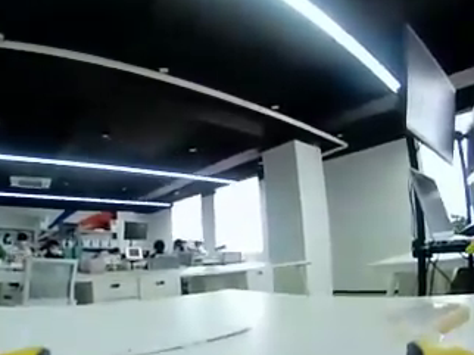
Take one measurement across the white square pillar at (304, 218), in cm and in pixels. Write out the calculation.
Real size ≈ 100.1 cm
Opposite edges: (267, 220), (327, 218)
Size in the image = √((327 − 267)² + (220 − 218)²) = 60 px
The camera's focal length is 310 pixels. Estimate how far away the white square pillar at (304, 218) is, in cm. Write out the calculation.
Depth = focal length × real size ÷ size in the image = 310 × 100.1 ÷ 60 = 517.2 cm
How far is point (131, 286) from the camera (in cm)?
250.0
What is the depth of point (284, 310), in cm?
85.1
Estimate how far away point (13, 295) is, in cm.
191.2
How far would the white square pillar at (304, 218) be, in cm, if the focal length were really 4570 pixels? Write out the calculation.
Depth = focal length × real size ÷ size in the image = 4570 × 100.1 ÷ 60 = 7624.3 cm
